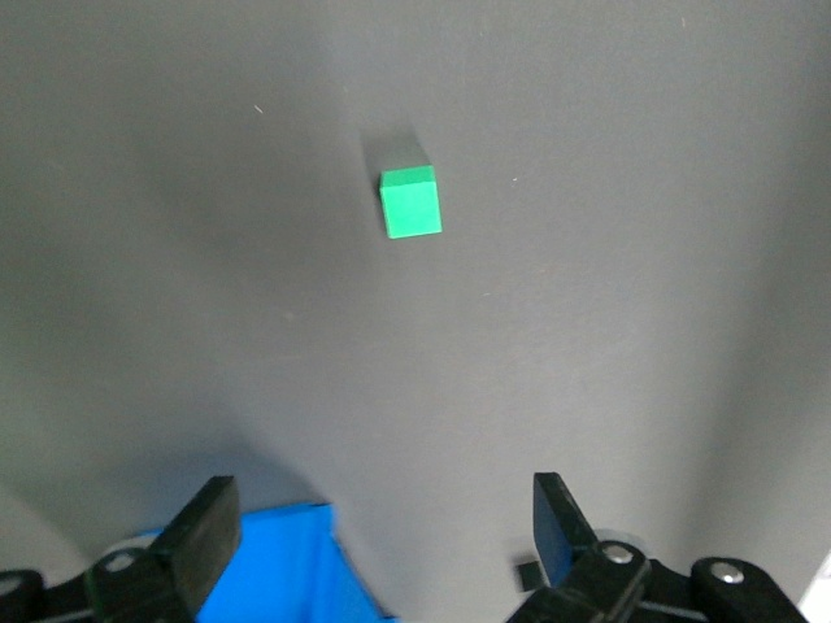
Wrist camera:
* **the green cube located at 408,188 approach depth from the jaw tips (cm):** 17.0
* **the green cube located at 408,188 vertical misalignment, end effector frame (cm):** 13.0 up
